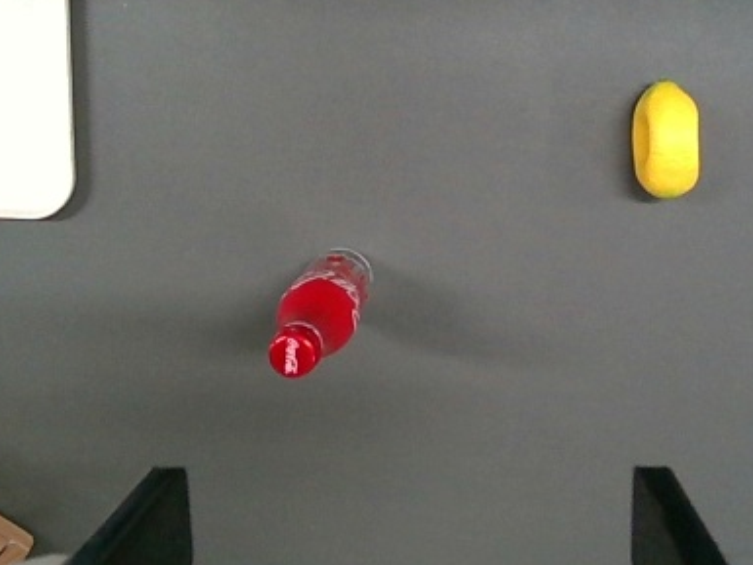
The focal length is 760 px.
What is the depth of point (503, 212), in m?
0.60
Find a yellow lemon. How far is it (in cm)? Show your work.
Pixel: (665, 141)
Edges: (664, 81), (664, 198)
Size in the image = 198 - 81 = 117 px
Real size ≈ 8.8 cm
Depth = focal length × real size / size in the image = 760 × 8.8 / 117 = 57.2 cm
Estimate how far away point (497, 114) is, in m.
0.59
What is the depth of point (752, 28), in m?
0.58
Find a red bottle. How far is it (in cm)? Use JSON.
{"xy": [317, 317], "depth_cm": 45.5}
